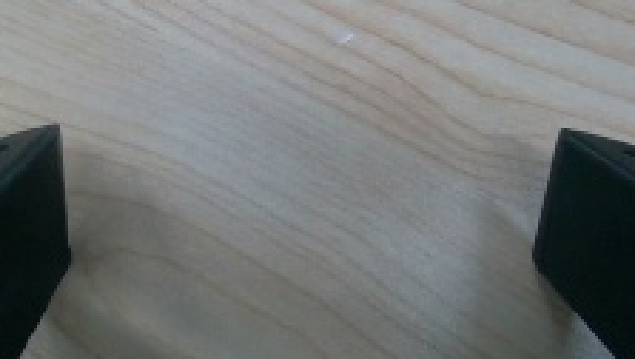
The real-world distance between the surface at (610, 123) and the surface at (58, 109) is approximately 104 mm.
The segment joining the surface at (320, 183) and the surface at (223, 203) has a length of 18 mm.
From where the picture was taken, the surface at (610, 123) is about 123 mm away.
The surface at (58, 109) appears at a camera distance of 112 mm.
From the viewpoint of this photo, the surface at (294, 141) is 114 mm away.
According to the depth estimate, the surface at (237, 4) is 125 mm from the camera.
